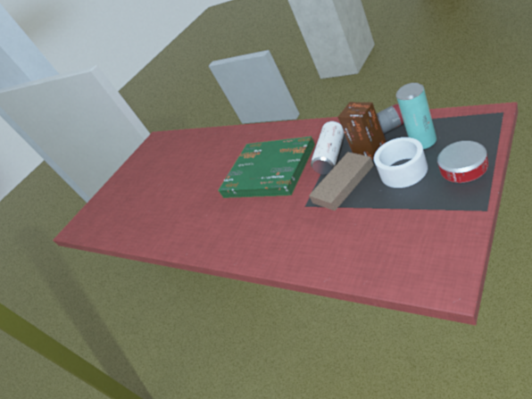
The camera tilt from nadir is 54°.
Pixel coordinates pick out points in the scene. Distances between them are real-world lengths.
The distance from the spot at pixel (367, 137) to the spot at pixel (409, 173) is 12.9cm.
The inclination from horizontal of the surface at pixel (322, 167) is 90°.
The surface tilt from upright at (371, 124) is 0°.
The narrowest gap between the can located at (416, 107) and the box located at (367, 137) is 5.6cm.
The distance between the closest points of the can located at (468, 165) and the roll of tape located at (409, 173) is 2.6cm.
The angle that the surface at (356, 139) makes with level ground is 90°.
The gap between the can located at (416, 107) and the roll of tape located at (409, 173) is 1.5cm.
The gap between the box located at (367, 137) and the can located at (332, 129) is 3.1cm.
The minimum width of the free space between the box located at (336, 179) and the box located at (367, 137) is 1.0cm.
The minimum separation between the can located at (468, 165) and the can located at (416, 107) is 5.5cm.
